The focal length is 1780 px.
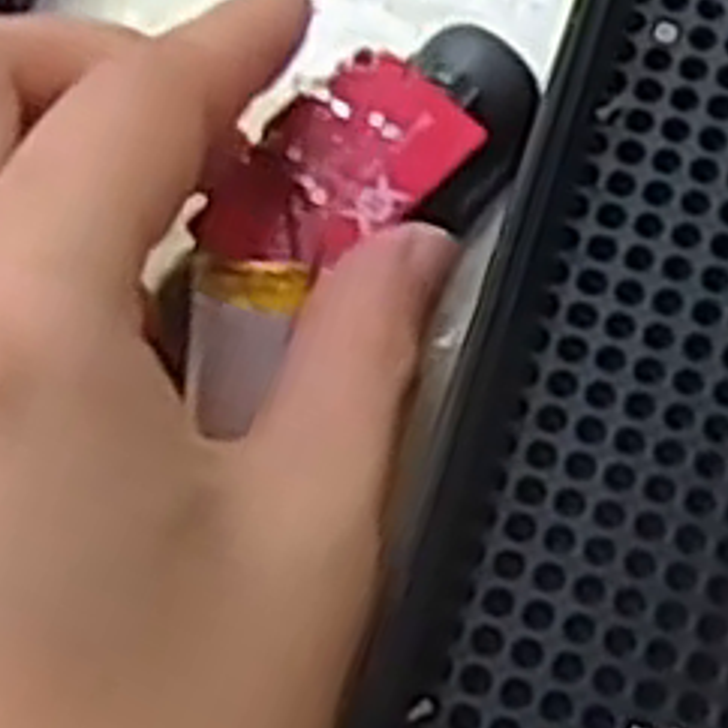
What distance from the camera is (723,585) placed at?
0.208 meters

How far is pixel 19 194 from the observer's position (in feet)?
0.575

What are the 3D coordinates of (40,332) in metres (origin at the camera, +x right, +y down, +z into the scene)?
(-0.030, -0.003, 0.165)

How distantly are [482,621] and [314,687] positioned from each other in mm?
34

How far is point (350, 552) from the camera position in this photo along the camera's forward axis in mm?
186

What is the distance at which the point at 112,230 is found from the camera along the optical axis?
0.176m

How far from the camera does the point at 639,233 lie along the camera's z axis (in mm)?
224

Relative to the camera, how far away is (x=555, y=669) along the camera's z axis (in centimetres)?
20.4

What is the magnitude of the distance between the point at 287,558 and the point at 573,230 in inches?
2.62

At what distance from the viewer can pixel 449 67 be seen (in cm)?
23.5

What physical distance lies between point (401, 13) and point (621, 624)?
0.096 meters

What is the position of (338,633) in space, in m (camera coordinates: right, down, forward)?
(-0.003, 0.027, 0.182)

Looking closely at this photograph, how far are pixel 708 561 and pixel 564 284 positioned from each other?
0.124 feet

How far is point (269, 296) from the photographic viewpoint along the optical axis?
8.36 inches

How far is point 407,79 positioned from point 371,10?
3.0 centimetres

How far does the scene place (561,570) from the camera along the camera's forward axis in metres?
0.208

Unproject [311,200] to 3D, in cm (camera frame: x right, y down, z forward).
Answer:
(-0.7, -2.0, 22.2)
